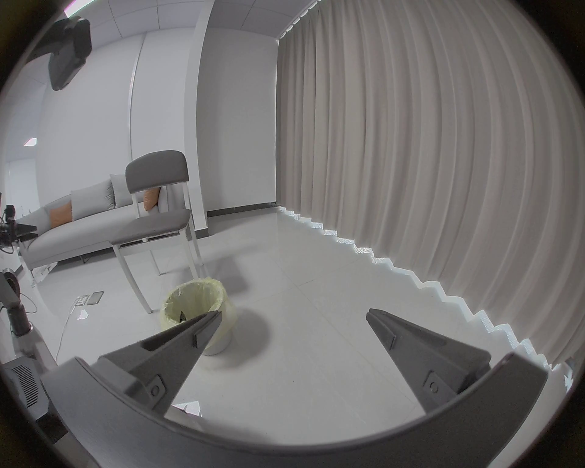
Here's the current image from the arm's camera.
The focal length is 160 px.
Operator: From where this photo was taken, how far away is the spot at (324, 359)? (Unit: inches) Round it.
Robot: ~20 in
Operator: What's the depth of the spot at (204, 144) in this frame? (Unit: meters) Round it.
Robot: ~1.72 m
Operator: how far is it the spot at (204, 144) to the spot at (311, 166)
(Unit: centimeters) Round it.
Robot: ~142 cm
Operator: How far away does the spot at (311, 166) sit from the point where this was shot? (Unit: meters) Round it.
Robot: ~1.67 m
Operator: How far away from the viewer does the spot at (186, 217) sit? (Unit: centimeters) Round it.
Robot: ~69 cm
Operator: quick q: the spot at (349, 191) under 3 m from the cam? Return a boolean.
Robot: True
